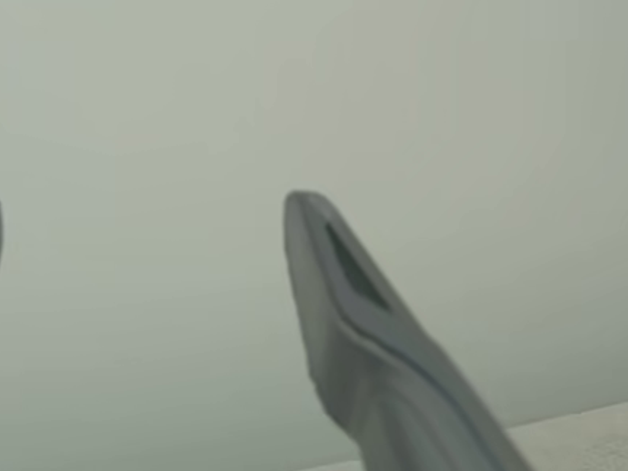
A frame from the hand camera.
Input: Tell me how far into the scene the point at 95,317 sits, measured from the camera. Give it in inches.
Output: 22.3
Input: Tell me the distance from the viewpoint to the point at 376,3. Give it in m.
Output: 0.560
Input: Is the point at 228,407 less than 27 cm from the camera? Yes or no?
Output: no
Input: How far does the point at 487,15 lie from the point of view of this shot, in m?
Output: 0.598
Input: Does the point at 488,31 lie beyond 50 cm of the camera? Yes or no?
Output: yes
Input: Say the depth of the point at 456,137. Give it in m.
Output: 0.625
